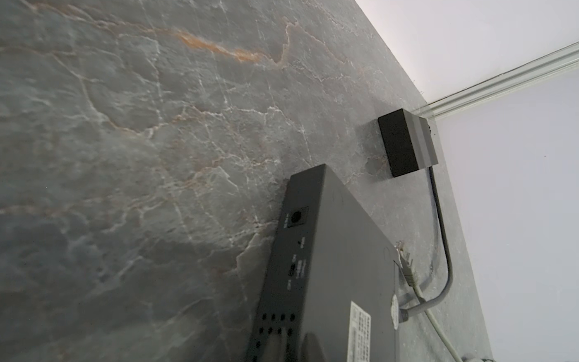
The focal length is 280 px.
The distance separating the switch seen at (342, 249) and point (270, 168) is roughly 55 millimeters.
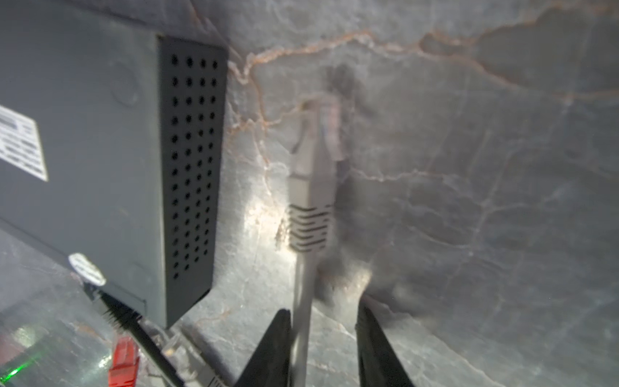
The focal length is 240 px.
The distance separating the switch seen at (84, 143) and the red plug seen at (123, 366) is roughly 137 millimeters.
